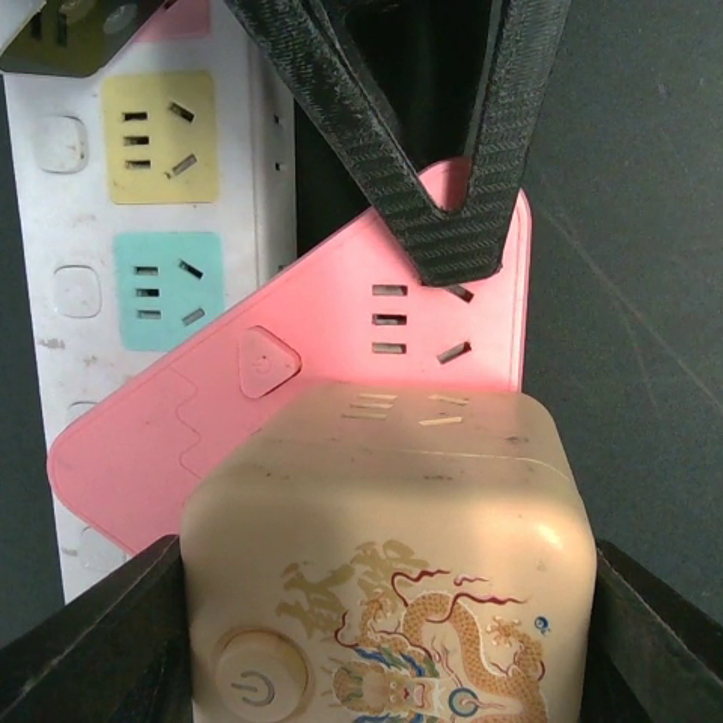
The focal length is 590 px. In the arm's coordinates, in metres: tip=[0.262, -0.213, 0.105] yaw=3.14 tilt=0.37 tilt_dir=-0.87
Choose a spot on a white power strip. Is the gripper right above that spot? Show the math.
White power strip: at (48, 286)
Where the gripper would land: (384, 570)
Offset right in the image ≈ -0.118 m
Offset up in the image ≈ 0.043 m
Image right, in the arm's axes = (cos(yaw), sin(yaw)) = (cos(3.14), sin(3.14)) = (-1.000, 0.002)
Image up, in the arm's axes = (-sin(yaw), cos(yaw)) = (-0.002, -1.000)
Move = offset right × image right + offset up × image up = -0.118 × (-1.000, 0.002) + 0.043 × (-0.002, -1.000) = (0.118, -0.043) m
New position = tip + move = (0.262, -0.213) + (0.118, -0.043) = (0.380, -0.256) m
Length of the move = √(0.118² + (-0.043)²) = 0.126 m
Lined up (within 0.02 m)? 0.126 ≥ 0.02, so no
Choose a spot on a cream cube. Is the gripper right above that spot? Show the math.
Cream cube: at (387, 558)
Where the gripper would land: (384, 570)
Offset right in the image ≈ 0.005 m
Offset up in the image ≈ 0.013 m
Image right, in the arm's axes = (cos(yaw), sin(yaw)) = (cos(3.14), sin(3.14)) = (-1.000, 0.002)
Image up, in the arm's axes = (-sin(yaw), cos(yaw)) = (-0.002, -1.000)
Move = offset right × image right + offset up × image up = 0.005 × (-1.000, 0.002) + 0.013 × (-0.002, -1.000) = (-0.005, -0.013) m
New position = tip + move = (0.262, -0.213) + (-0.005, -0.013) = (0.257, -0.226) m
Length of the move = √((-0.005)² + (-0.013)²) = 0.014 m
Lined up (within 0.02 m)? 0.014 < 0.02, so yes
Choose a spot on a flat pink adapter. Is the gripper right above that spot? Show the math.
Flat pink adapter: at (335, 375)
Where the gripper would land: (384, 570)
Offset right in the image ≈ -0.021 m
Offset up in the image ≈ 0.025 m
Image right, in the arm's axes = (cos(yaw), sin(yaw)) = (cos(3.14), sin(3.14)) = (-1.000, 0.002)
Image up, in the arm's axes = (-sin(yaw), cos(yaw)) = (-0.002, -1.000)
Move = offset right × image right + offset up × image up = -0.021 × (-1.000, 0.002) + 0.025 × (-0.002, -1.000) = (0.021, -0.025) m
New position = tip + move = (0.262, -0.213) + (0.021, -0.025) = (0.283, -0.238) m
Length of the move = √(0.021² + (-0.025)²) = 0.033 m
Lined up (within 0.02 m)? 0.033 ≥ 0.02, so no
